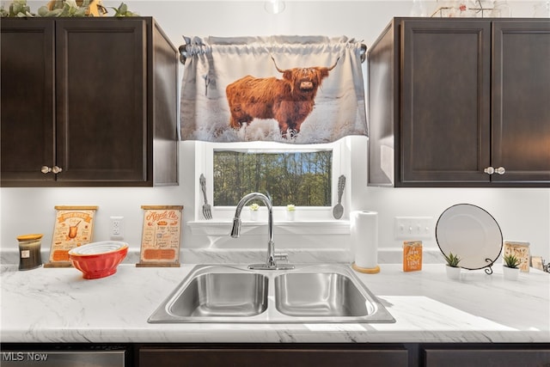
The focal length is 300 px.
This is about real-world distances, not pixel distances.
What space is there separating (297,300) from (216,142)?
0.91 m

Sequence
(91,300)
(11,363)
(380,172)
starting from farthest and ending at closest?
(380,172), (91,300), (11,363)

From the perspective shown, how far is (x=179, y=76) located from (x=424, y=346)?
5.47 ft

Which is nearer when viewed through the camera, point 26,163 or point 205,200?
point 26,163

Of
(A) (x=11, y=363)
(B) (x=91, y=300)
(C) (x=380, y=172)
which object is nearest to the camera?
(A) (x=11, y=363)

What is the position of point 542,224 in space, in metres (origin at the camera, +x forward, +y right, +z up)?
(1.71, 1.51, -0.23)

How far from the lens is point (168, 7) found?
1.69 m

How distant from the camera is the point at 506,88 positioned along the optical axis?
134cm

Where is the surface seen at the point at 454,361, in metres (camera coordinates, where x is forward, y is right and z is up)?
(0.98, 0.58, -0.57)

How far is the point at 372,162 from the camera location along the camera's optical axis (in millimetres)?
1653

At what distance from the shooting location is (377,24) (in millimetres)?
1697

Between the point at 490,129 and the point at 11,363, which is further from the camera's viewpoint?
the point at 490,129

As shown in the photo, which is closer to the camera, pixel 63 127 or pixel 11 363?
pixel 11 363

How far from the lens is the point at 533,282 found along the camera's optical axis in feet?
4.59

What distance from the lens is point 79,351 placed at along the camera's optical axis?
3.17 feet

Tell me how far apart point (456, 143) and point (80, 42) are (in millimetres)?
1715

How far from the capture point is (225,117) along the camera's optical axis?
1604 mm

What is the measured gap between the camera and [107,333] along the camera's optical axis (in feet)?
3.17

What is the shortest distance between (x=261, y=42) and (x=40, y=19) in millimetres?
987

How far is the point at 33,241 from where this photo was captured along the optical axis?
1560 mm

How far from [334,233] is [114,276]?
115cm

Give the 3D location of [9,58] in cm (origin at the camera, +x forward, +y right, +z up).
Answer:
(132, -116, 54)

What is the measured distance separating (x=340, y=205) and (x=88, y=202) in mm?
1434
